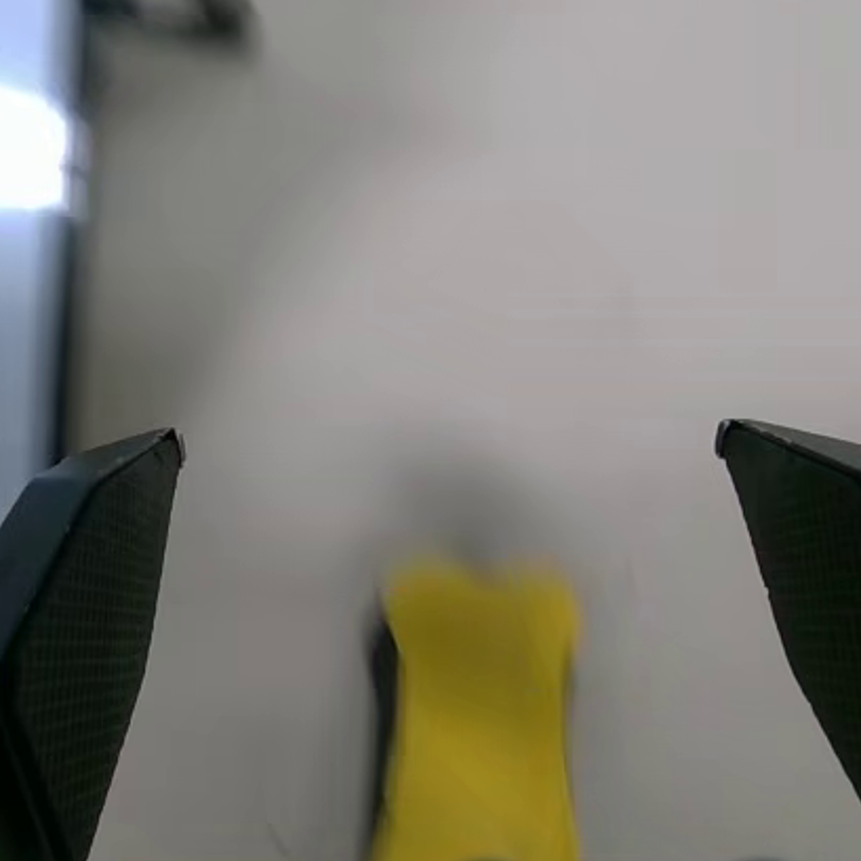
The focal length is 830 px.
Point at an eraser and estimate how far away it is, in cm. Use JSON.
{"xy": [474, 725], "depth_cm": 15.0}
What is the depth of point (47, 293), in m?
0.161
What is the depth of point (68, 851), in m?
0.068
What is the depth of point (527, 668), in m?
0.152
